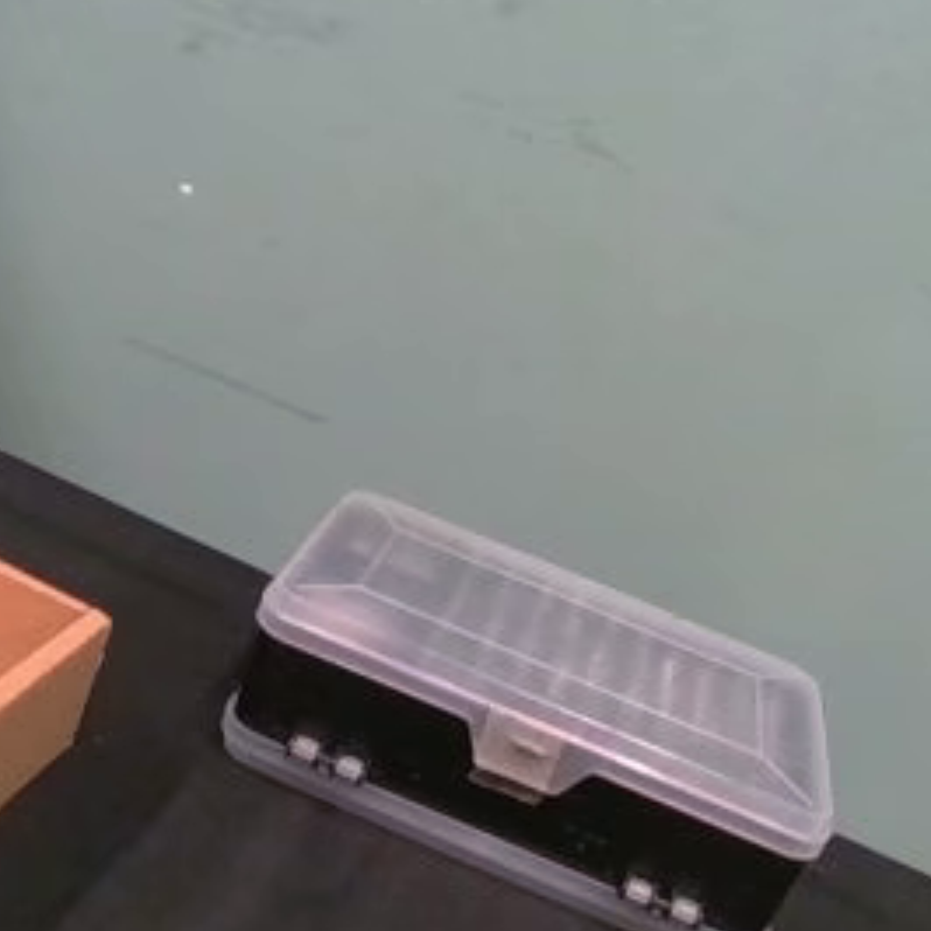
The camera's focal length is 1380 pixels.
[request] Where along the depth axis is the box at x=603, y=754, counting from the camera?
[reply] About 34.3cm
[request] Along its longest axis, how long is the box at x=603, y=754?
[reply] About 15.2cm
